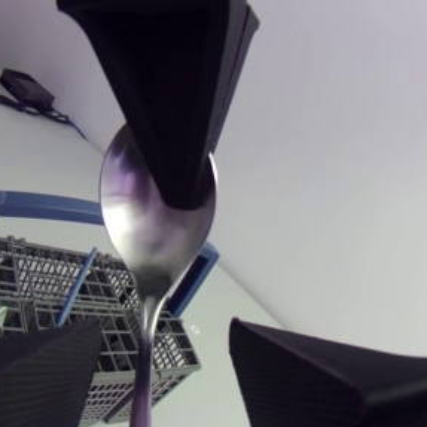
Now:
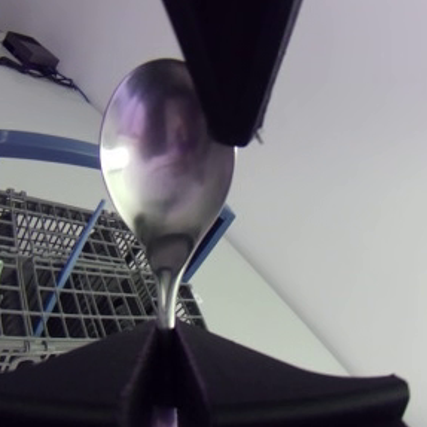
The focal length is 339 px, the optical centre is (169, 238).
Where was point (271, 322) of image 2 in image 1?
hidden
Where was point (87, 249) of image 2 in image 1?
[83, 290]
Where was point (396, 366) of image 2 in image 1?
hidden
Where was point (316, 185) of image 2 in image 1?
[307, 212]
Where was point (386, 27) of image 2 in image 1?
[369, 50]
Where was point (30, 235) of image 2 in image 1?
[30, 279]
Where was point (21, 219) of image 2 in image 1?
[22, 263]
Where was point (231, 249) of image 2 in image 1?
[227, 279]
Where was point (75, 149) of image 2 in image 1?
[67, 207]
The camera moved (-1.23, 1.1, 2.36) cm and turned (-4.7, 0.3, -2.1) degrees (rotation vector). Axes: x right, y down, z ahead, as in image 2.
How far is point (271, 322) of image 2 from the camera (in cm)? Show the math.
Match in image 1: hidden, so can't triangulate
Depth by eye ~ 63.1 cm
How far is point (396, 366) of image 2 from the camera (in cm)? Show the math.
Match in image 1: hidden, so can't triangulate
Depth by eye ~ 61.6 cm
